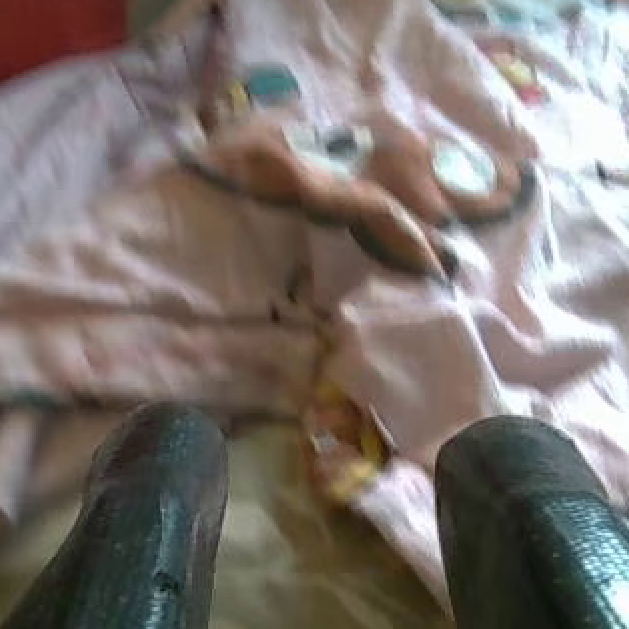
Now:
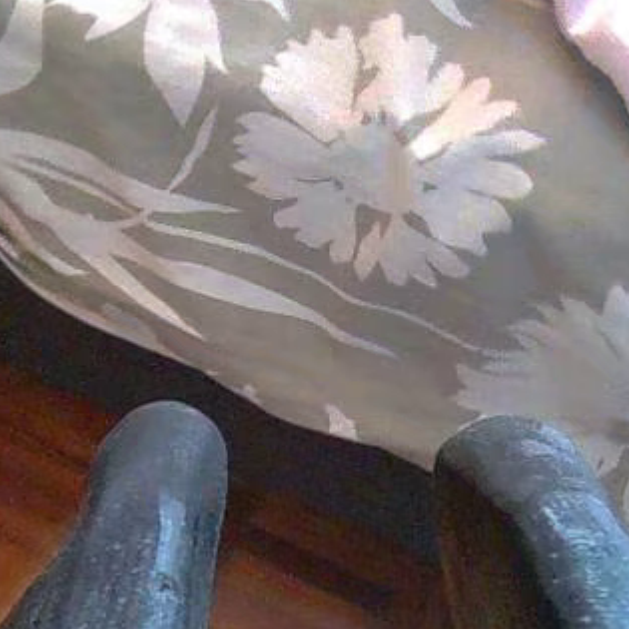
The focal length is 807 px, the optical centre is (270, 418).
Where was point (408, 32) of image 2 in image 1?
out of view
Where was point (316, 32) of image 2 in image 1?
out of view
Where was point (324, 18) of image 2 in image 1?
out of view
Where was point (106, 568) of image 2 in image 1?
on the gripper
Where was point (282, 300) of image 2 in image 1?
out of view
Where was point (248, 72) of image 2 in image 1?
out of view
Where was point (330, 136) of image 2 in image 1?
out of view
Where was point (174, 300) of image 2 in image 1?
out of view
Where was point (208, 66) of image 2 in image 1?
out of view
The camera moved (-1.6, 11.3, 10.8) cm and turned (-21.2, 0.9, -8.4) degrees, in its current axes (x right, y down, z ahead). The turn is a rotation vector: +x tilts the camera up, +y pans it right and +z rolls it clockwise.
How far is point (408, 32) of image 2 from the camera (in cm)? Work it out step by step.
Match in image 1: out of view, so can't triangulate
Depth ≈ 27.2 cm
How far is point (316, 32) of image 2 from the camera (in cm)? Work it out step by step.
Match in image 1: out of view, so can't triangulate
Depth ≈ 27.8 cm
